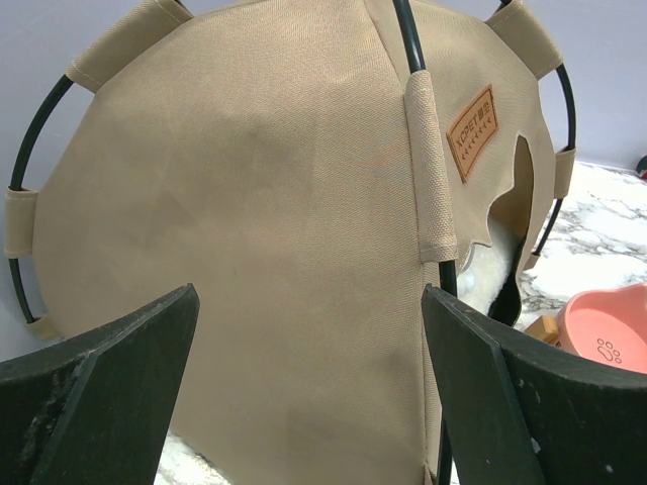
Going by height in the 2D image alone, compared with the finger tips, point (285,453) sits lower.
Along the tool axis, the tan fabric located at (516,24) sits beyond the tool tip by 18.3 cm.
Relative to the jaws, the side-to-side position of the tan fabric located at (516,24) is 12.6 cm right.
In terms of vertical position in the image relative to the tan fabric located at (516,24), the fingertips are further down.
